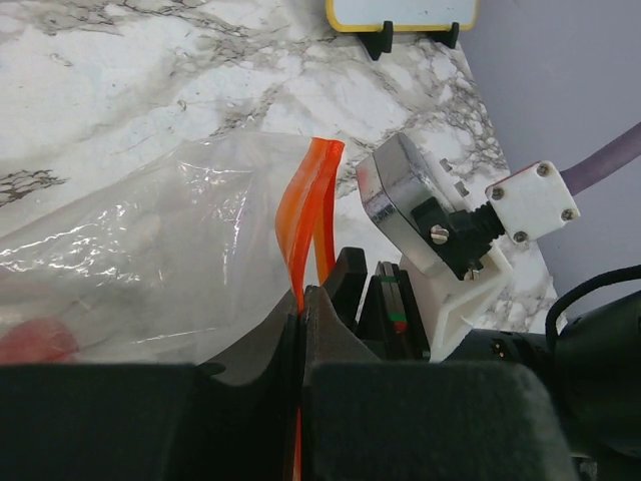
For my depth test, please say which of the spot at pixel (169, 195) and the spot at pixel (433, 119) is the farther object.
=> the spot at pixel (433, 119)
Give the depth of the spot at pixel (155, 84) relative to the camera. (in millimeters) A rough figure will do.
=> 290 mm
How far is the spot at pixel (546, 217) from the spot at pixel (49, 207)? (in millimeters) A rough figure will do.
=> 261 mm
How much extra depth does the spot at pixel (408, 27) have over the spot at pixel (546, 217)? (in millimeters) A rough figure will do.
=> 349 mm
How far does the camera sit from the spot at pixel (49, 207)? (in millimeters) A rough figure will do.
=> 235 mm
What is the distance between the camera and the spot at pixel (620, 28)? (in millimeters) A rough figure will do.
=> 468 mm
